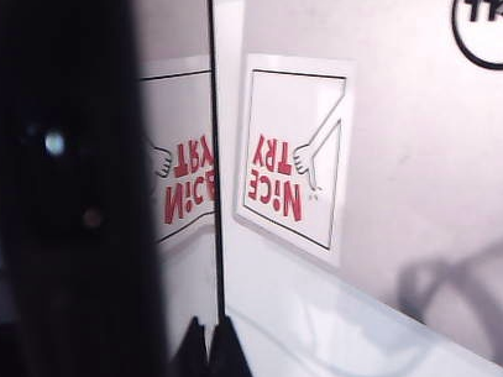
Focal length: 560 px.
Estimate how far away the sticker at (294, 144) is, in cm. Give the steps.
Physical size ~ 9.0 cm
Opposite edges: (287, 240), (302, 58)
Size in the image = sqrt((302 - 287)**2 + (240 - 58)**2) = 183 px
Depth = focal length * physical size / size in the image = 560 * 9.0 / 183 = 27.5 cm
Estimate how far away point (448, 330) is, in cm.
19.5
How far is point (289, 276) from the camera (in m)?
0.309
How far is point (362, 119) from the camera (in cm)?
23.1
